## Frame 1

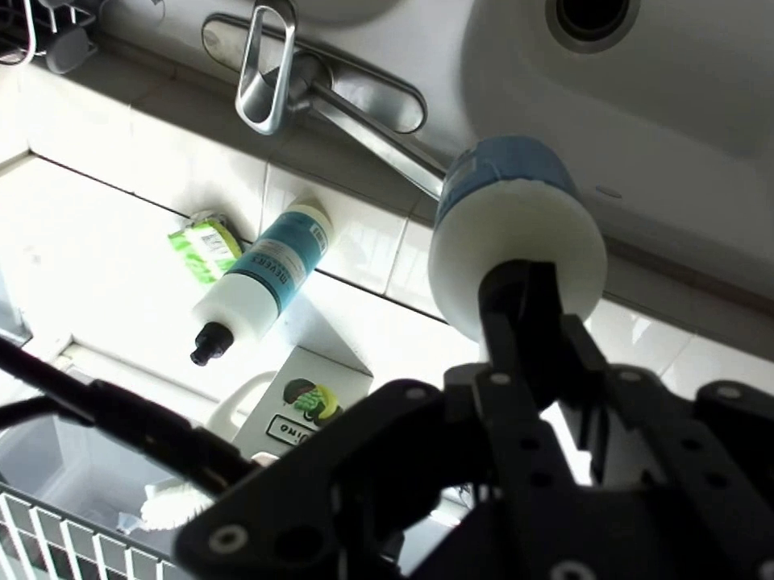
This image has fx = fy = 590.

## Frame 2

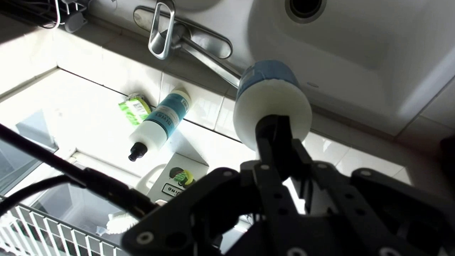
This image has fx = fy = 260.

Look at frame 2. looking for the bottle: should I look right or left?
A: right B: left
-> B
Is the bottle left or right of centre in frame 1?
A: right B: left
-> B
